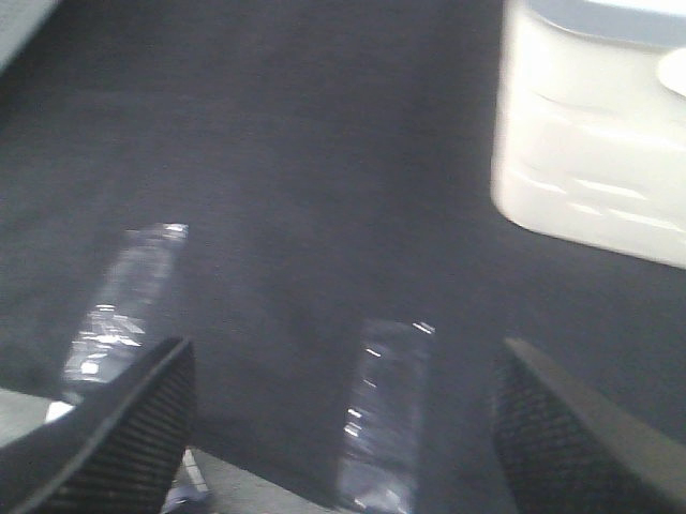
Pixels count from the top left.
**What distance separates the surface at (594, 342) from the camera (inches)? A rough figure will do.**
14 in

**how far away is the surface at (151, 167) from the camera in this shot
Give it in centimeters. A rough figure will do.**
47 cm

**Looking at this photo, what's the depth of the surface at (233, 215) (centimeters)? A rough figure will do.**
44 cm

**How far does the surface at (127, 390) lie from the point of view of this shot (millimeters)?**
91 mm

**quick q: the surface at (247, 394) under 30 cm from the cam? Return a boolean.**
false

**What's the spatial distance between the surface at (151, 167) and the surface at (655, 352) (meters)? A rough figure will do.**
0.42 m

